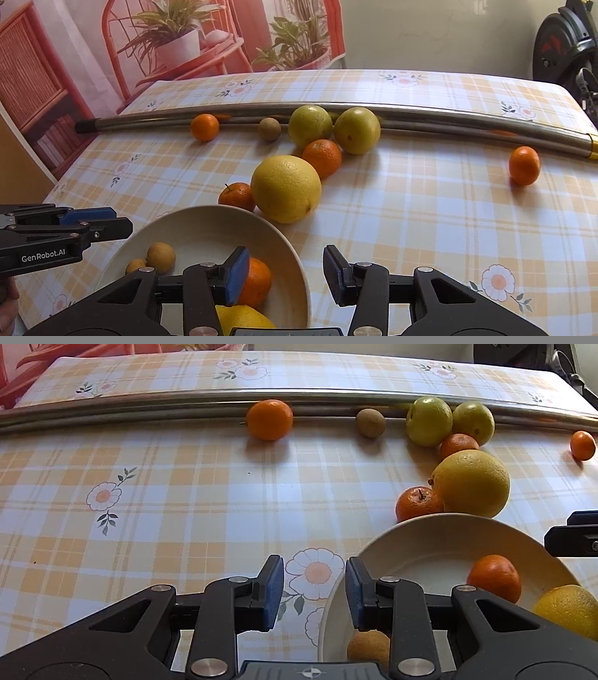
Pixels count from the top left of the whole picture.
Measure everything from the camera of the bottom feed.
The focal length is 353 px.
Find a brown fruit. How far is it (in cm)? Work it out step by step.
Location: (370, 422)
Opposite edges: (355, 419), (386, 427)
Apparent size = √((386 − 355)² + (427 − 419)²) = 32 px
Real size ≈ 3.0 cm
Depth = focal length × real size ÷ apparent size = 353 × 3.0 ÷ 32 = 33.1 cm
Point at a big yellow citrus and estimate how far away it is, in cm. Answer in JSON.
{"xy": [471, 483], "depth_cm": 23.5}
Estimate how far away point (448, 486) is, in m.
0.24
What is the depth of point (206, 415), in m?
0.32
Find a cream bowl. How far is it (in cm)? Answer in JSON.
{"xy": [418, 534], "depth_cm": 22.4}
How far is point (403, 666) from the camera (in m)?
0.06
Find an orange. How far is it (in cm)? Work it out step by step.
Location: (269, 419)
Opposite edges: (245, 420), (292, 420)
Apparent size = 292 − 245 = 47 px
Real size ≈ 4.1 cm
Depth = focal length × real size ÷ apparent size = 353 × 4.1 ÷ 47 = 30.8 cm
